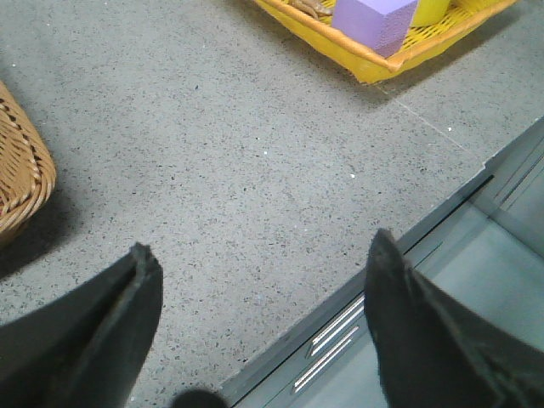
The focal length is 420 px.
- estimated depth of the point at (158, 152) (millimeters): 371
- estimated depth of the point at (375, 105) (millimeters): 423
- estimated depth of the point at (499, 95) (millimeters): 443
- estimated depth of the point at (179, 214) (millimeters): 333
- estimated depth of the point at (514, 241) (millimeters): 1327
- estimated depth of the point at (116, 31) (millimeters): 476
